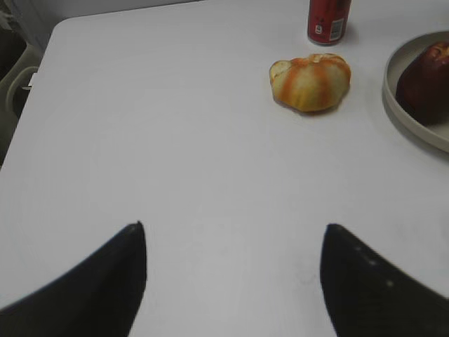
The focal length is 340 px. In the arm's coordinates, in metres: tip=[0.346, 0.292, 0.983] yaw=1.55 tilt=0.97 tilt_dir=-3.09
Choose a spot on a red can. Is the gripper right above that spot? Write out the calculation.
Red can: pixel (327, 14)
Spot straight below the gripper: (253, 332)
Gap right in the picture ~ 0.115 m
Gap up in the picture ~ 0.378 m
Picture right, in the arm's axes = (cos(yaw), sin(yaw)) = (cos(1.55), sin(1.55)) = (0.021, 1.000)
Picture up, in the arm's axes = (-sin(yaw), cos(yaw)) = (-1.000, 0.021)
Move = gap right * picture right + gap up * picture up = 0.115 * (0.021, 1.000) + 0.378 * (-1.000, 0.021) = (-0.376, 0.123) m
New position = tip + move = (0.346, 0.292) + (-0.376, 0.123) = (-0.030, 0.415) m
Length of the move = sqrt((-0.376)**2 + 0.123**2) = 0.396 m
Lined up (within 0.02 m)? 0.396 >= 0.02, so no
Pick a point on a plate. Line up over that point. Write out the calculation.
Plate: pixel (436, 135)
Spot straight below the gripper: (253, 332)
Gap right in the picture ~ 0.193 m
Gap up in the picture ~ 0.178 m
Picture right, in the arm's axes = (cos(yaw), sin(yaw)) = (cos(1.55), sin(1.55)) = (0.021, 1.000)
Picture up, in the arm's axes = (-sin(yaw), cos(yaw)) = (-1.000, 0.021)
Move = gap right * picture right + gap up * picture up = 0.193 * (0.021, 1.000) + 0.178 * (-1.000, 0.021) = (-0.174, 0.197) m
New position = tip + move = (0.346, 0.292) + (-0.174, 0.197) = (0.172, 0.489) m
Length of the move = sqrt((-0.174)**2 + 0.197**2) = 0.263 m
Lined up before the move (within 0.02 m)? 0.263 >= 0.02, so no
